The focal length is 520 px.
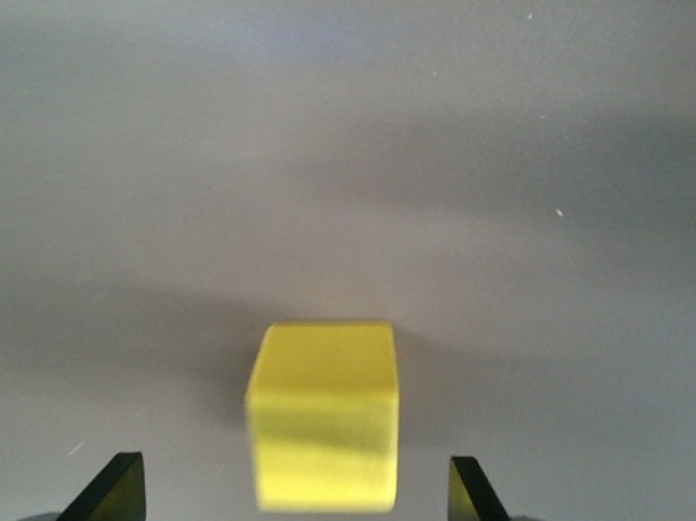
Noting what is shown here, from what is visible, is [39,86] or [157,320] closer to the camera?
[39,86]

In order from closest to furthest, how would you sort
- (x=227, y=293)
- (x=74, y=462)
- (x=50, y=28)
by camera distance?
(x=50, y=28) → (x=227, y=293) → (x=74, y=462)

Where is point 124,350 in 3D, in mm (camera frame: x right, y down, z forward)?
(-96, 39, 218)

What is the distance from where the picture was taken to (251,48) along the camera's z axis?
0.175 meters

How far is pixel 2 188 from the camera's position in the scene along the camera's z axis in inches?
7.56

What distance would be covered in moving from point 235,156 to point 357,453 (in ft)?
0.368

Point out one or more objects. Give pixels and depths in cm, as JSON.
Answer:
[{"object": "yellow block", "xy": [322, 415], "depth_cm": 16.5}]

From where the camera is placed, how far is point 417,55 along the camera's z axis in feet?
0.575

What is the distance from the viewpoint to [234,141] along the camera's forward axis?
0.186m

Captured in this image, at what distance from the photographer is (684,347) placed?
0.217 meters

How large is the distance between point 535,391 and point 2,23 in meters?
0.245

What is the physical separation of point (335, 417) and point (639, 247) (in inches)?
5.22

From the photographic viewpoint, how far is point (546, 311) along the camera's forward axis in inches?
8.29

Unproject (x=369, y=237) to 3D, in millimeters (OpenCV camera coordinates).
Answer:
(8, -9, 199)

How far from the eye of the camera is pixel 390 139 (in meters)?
0.186

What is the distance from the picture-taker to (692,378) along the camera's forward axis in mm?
222

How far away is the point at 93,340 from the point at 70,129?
3.47 inches
